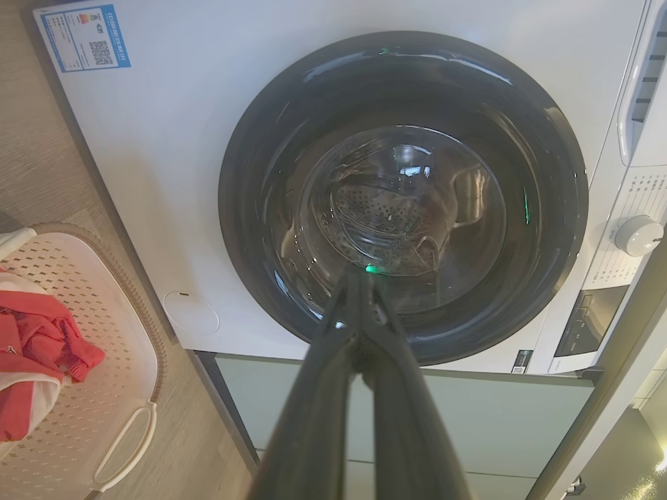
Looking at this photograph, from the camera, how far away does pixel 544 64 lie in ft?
1.059

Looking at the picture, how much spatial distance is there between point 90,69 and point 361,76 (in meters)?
0.356

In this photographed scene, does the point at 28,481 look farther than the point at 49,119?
No

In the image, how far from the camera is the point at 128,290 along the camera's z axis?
444 millimetres

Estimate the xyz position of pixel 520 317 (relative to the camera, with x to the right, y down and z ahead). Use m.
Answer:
(0.271, 0.099, 0.474)

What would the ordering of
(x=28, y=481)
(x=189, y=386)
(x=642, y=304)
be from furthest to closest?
(x=189, y=386)
(x=642, y=304)
(x=28, y=481)

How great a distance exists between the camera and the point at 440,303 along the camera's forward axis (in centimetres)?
52.4

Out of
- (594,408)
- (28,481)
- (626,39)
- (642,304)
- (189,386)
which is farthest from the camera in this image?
(189,386)

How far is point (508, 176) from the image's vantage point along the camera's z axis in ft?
1.281

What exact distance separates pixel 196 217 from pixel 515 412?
0.713 metres

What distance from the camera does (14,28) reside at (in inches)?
17.06

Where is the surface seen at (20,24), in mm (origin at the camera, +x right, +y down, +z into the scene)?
(-400, -288, 439)

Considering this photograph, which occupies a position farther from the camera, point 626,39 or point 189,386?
point 189,386

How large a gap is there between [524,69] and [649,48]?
0.122 metres

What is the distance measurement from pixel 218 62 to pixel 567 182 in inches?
16.57

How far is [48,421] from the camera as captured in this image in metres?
0.461

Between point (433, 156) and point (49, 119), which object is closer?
point (433, 156)

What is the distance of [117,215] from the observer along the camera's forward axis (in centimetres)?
59.3

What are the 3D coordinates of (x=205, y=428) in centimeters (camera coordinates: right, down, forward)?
(-32.5, 45.7, 90.8)

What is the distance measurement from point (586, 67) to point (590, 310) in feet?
1.166

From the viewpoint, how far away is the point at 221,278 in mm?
598

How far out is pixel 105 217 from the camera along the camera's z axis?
578mm

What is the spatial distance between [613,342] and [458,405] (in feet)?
1.058
